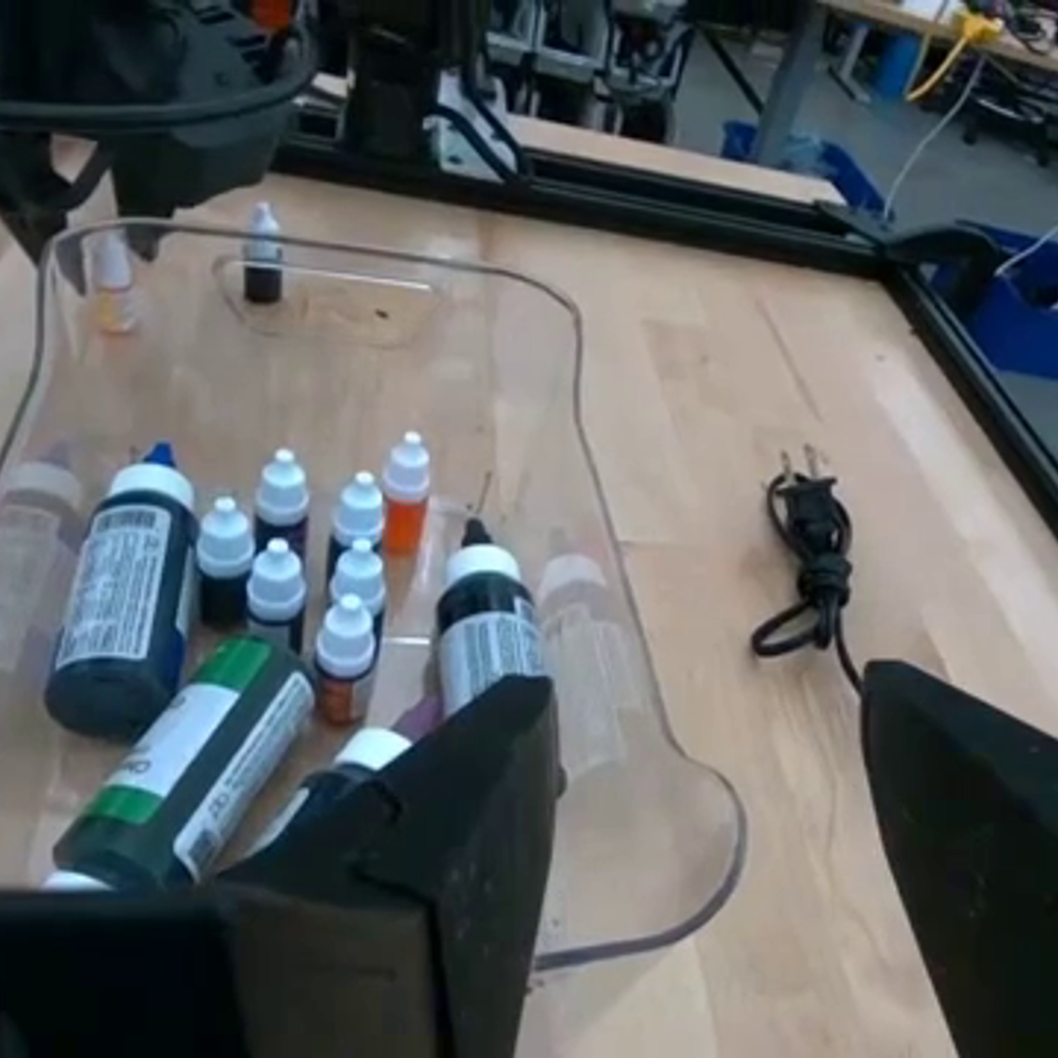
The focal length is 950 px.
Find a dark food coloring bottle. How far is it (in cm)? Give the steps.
Location: (110, 686)
Edge pixels: (77, 576), (191, 606)
Apparent size = √((191 - 77)² + (606 - 576)²) = 118 px
Physical size ≈ 3.4 cm
Distance = focal length · physical size / apparent size = 950 · 3.4 / 118 = 27.4 cm
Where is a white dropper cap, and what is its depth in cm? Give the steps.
Location: (227, 548)
Edge pixels: (226, 498), (226, 574)
Apparent size = 574 - 498 = 76 px
Physical size ≈ 2.5 cm
Distance = focal length · physical size / apparent size = 950 · 2.5 / 76 = 31.2 cm
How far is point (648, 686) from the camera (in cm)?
35.2
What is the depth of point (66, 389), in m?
0.386
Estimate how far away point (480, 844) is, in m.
0.069
